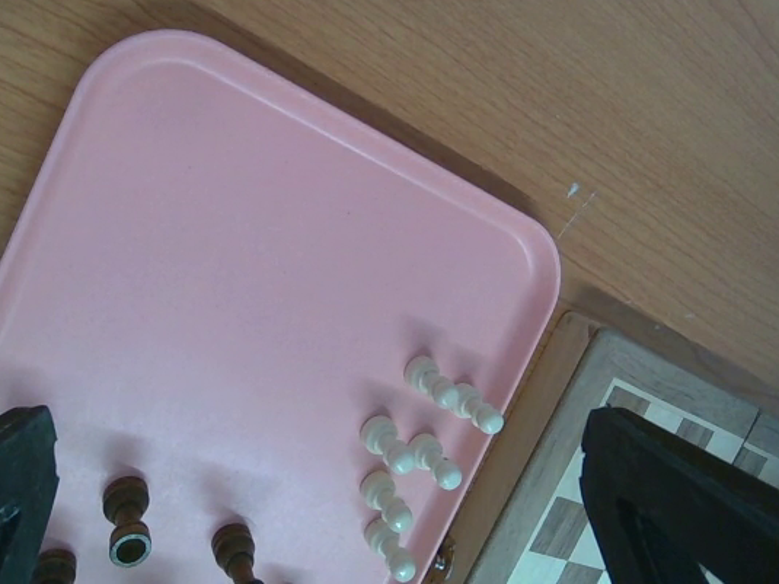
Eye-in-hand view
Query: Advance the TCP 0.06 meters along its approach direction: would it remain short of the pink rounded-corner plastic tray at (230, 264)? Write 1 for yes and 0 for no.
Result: 1
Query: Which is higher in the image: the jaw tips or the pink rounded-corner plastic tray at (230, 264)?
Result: the pink rounded-corner plastic tray at (230, 264)
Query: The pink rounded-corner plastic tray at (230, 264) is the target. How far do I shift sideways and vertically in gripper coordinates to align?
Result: 1.3 inches to the left, 1.1 inches down
